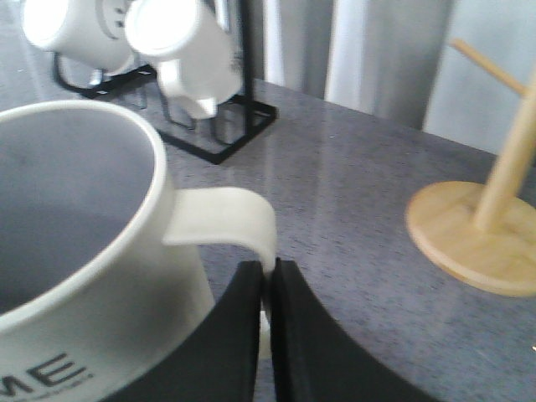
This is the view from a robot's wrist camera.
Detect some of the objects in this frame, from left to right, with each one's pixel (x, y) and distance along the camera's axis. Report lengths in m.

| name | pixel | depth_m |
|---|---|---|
| black metal dish rack | [256, 115] | 0.529 |
| wooden mug tree | [484, 237] | 0.370 |

